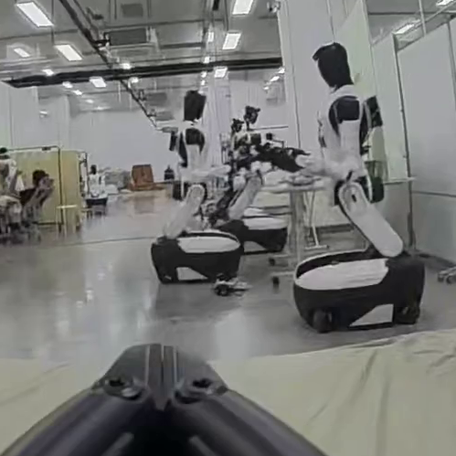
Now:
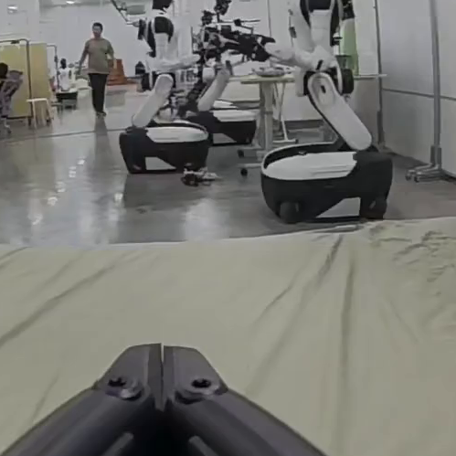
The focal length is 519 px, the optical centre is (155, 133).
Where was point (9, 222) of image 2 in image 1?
[38, 330]
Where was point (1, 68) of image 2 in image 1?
[33, 175]
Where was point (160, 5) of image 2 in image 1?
[191, 117]
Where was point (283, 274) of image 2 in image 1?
[319, 391]
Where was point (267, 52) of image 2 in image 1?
[298, 164]
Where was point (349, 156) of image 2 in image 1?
[381, 264]
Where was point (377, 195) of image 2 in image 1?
[410, 300]
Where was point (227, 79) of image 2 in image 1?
[257, 187]
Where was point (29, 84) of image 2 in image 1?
[60, 191]
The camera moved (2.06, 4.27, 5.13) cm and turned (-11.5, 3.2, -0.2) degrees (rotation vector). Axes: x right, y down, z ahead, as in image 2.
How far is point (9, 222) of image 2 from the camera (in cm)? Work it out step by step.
Same point in image 1: (38, 330)
Lens distortion: too large to triangulate
Estimated depth ~ 322.1 cm
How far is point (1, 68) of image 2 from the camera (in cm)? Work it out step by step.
Same point in image 1: (33, 175)
Lens distortion: too large to triangulate
Estimated depth ~ 746.6 cm
